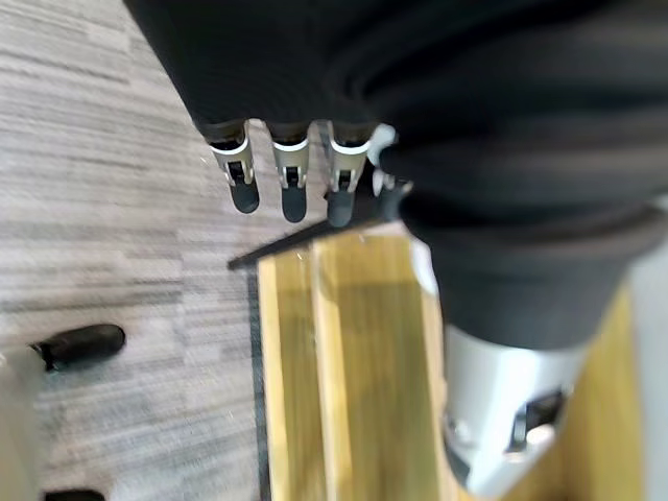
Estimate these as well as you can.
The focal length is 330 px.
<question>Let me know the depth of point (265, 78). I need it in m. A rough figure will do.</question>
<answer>Close to 0.07 metres.</answer>
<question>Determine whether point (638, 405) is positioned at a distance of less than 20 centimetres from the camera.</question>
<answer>nope</answer>
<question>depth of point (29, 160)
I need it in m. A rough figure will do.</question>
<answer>0.50 metres from the camera.</answer>
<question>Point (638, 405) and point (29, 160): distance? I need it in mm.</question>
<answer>That's roughly 888 millimetres.</answer>
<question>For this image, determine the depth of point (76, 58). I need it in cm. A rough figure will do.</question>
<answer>54 centimetres from the camera.</answer>
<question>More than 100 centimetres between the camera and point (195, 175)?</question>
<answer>nope</answer>
